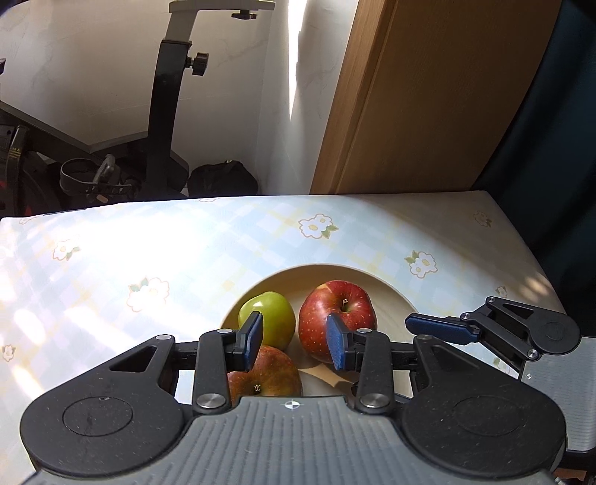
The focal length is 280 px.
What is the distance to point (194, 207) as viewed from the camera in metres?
0.31

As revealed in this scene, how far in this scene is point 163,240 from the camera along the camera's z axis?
0.27 meters

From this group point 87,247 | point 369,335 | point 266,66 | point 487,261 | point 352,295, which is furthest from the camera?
point 266,66

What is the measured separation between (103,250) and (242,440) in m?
0.28

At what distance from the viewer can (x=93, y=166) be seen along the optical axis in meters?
0.42

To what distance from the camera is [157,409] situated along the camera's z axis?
0.176 ft

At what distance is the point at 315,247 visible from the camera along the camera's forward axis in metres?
0.30

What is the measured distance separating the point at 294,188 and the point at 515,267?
0.45m

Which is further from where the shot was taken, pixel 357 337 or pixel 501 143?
pixel 501 143

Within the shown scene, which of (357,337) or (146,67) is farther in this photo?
(146,67)

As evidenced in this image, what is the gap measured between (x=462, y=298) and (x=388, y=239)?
11.6cm

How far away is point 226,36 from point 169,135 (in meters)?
0.37

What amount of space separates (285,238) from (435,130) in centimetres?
25.6

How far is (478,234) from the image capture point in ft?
1.18

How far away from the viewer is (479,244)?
1.132 ft

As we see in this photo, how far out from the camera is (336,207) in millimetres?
341

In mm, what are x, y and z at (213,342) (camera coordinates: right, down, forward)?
(-28, 32, 91)

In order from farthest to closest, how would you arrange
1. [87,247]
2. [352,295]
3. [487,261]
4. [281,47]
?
[281,47]
[487,261]
[87,247]
[352,295]

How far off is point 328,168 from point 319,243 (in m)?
0.13

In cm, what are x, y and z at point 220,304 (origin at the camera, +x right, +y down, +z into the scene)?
(-6.5, 4.7, 24.0)

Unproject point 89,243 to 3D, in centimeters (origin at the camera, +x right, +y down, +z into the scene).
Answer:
(-23.0, -0.9, 25.3)

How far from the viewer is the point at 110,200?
41.0cm

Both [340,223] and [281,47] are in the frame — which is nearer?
[340,223]
